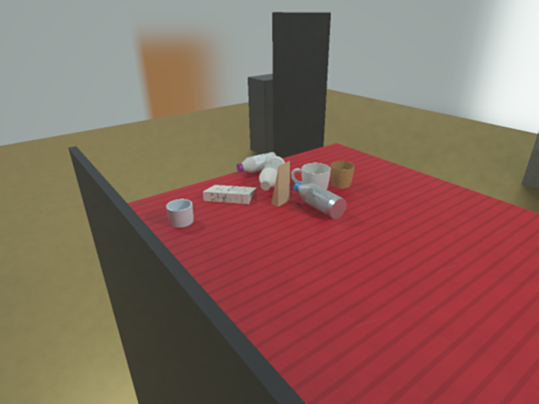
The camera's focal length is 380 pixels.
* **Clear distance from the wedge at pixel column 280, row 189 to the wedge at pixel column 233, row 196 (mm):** 67
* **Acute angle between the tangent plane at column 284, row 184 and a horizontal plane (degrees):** 90
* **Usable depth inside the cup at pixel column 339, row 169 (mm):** 62
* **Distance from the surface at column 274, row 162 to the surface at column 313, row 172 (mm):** 133
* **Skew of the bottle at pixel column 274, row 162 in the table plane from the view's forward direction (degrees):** 12
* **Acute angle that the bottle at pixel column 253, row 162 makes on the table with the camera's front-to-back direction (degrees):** 60
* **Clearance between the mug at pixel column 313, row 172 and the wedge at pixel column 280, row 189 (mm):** 65
